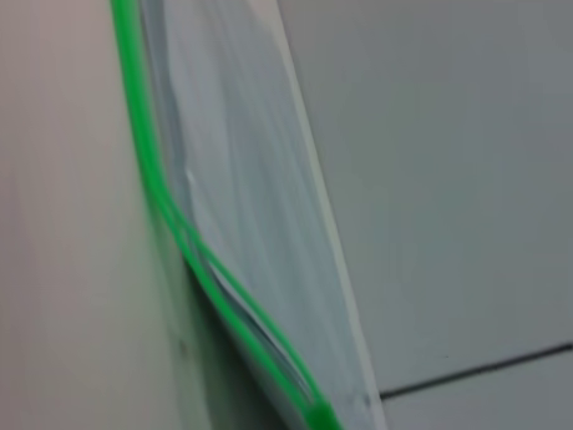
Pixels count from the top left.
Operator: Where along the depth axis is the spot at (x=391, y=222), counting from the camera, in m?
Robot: 0.470 metres.
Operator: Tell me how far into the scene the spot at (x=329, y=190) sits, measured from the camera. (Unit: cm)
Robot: 48.8 centimetres.
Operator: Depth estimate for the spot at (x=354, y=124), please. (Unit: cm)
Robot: 49.3 centimetres.
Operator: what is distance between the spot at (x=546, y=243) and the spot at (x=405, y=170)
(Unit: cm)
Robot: 9.7 centimetres.
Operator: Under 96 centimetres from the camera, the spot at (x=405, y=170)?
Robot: Yes.
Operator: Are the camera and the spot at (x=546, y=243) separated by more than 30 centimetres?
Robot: Yes.
